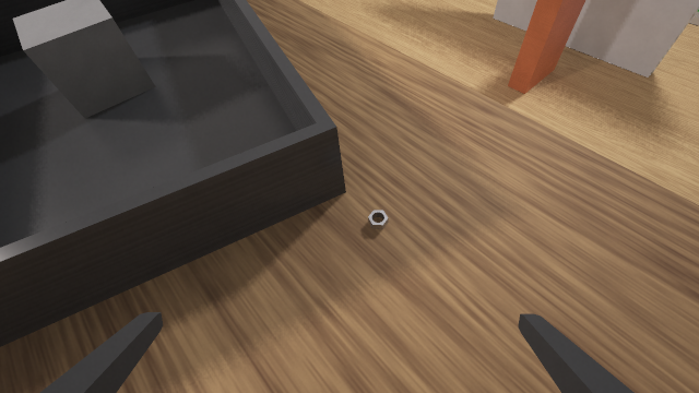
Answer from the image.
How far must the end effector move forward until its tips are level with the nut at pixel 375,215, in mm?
About 97 mm

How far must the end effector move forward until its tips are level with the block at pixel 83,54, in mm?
About 173 mm

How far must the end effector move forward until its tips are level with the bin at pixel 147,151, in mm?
About 153 mm

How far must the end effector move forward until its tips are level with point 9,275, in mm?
About 42 mm

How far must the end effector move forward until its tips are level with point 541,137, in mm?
About 136 mm

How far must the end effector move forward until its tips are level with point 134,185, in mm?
About 130 mm

